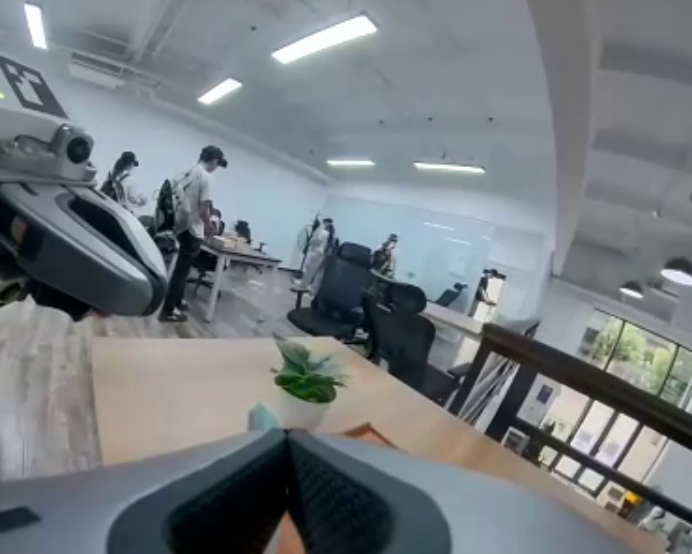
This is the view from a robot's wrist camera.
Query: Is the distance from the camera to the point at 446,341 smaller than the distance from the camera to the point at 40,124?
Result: no
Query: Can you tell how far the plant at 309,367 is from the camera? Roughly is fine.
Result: ~0.5 meters
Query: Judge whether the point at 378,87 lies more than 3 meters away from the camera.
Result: yes
